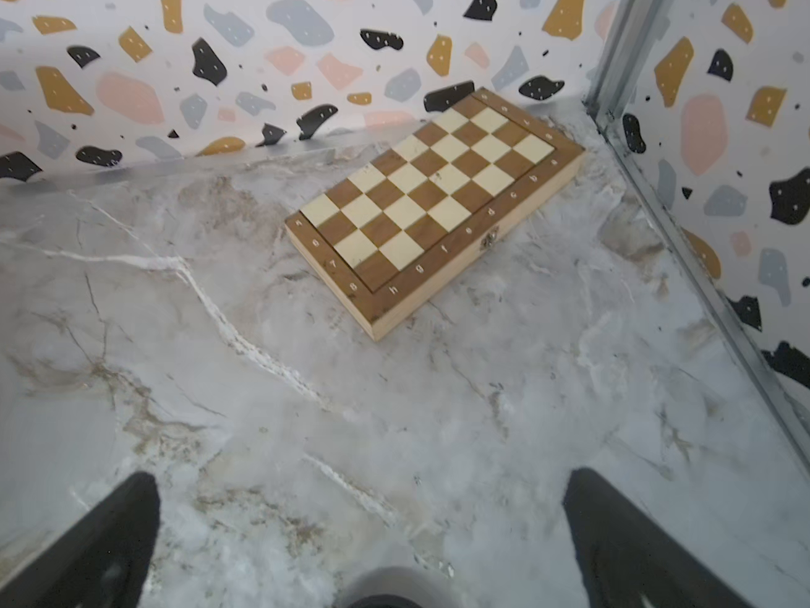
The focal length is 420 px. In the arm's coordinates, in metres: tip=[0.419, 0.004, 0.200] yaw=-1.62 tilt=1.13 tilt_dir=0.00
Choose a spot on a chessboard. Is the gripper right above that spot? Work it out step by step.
Chessboard: at (433, 201)
Spot straight below the gripper: (399, 559)
Gap right in the image ≈ 0.039 m
Gap up in the image ≈ 0.224 m
Image right, in the arm's axes = (cos(yaw), sin(yaw)) = (cos(-1.62), sin(-1.62)) = (-0.049, -0.999)
Image up, in the arm's axes = (-sin(yaw), cos(yaw)) = (0.999, -0.049)
Move = gap right × image right + gap up × image up = 0.039 × (-0.049, -0.999) + 0.224 × (0.999, -0.049) = (0.222, -0.050) m
Target = tip + move = (0.419, 0.004) + (0.222, -0.050) = (0.641, -0.046) m
Distance to move = √(0.222² + (-0.050)²) = 0.228 m
Lined up (within 0.02 m)? 0.228 ≥ 0.02, so no
